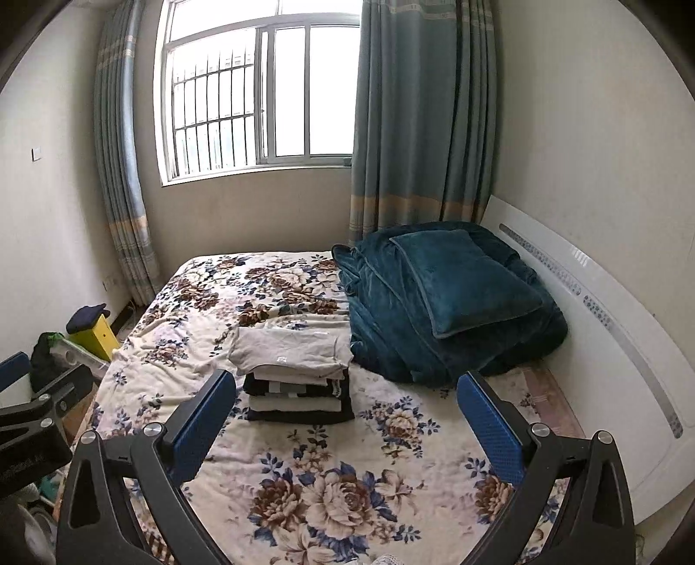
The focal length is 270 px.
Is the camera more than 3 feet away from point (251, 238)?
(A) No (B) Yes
B
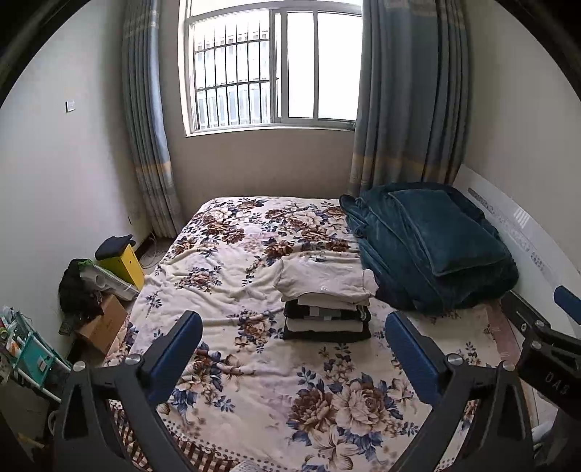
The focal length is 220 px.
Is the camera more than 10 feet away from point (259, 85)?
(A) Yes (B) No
B
